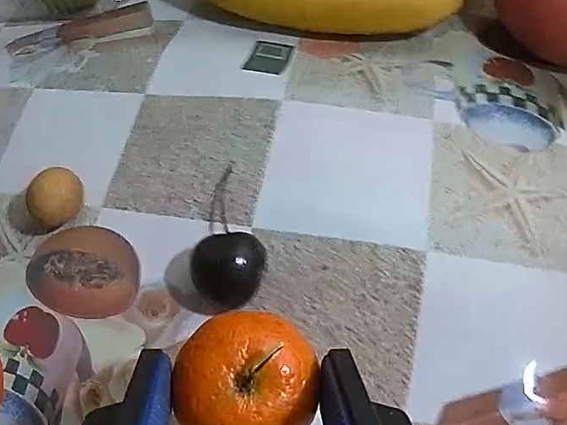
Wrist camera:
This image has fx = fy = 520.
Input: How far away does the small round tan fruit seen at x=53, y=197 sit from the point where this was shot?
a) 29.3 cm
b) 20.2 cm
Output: b
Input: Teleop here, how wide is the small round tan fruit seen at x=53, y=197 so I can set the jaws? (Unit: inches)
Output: 1.0 in
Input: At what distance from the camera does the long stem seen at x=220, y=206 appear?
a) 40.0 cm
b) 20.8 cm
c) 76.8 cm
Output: b
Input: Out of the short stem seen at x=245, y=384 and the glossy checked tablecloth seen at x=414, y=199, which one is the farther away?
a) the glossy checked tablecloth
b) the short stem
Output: a
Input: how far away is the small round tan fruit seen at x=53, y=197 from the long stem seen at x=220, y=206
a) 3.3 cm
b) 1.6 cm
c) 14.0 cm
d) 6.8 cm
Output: d
